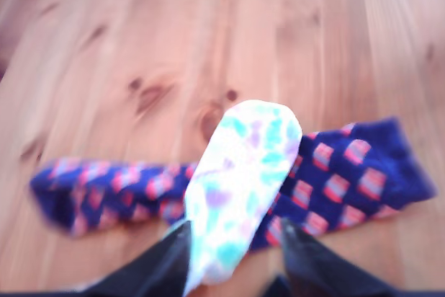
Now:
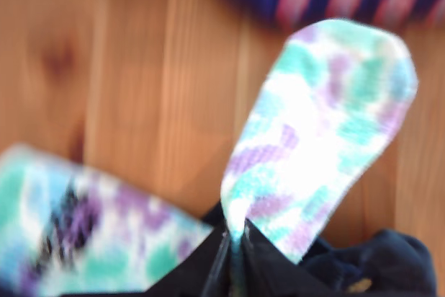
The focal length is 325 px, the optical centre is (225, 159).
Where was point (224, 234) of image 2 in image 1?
on the gripper
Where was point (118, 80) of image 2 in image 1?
hidden
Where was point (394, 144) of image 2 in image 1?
hidden
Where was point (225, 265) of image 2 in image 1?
on the gripper
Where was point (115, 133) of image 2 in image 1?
out of view
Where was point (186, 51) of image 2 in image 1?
hidden
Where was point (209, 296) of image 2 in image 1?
on the gripper
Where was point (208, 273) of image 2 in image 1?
on the gripper
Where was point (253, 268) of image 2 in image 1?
on the gripper
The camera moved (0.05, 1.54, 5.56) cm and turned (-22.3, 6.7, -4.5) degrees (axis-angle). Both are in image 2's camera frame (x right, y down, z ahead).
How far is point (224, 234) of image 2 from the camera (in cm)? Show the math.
In image 1: it moves with the camera, so can't triangulate
Depth by eye ~ 11.3 cm
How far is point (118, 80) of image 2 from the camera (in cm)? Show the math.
In image 1: hidden, so can't triangulate
Depth by eye ~ 20.3 cm
